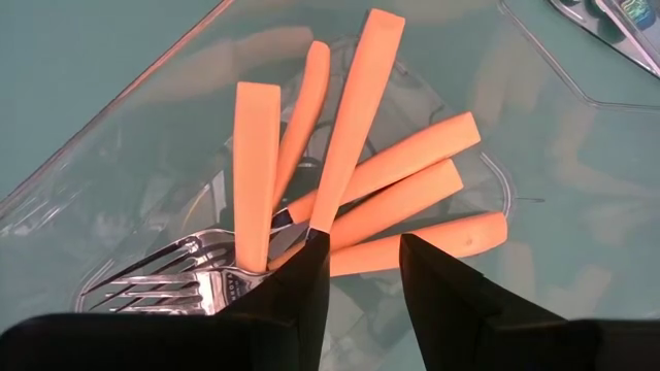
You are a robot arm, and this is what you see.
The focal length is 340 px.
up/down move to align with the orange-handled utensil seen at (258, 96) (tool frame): Up: 1.8 in
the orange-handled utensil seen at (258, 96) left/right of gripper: Left
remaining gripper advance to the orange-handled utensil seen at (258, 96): 1.7 in
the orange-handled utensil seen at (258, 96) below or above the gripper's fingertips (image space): Above
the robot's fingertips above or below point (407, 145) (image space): Below
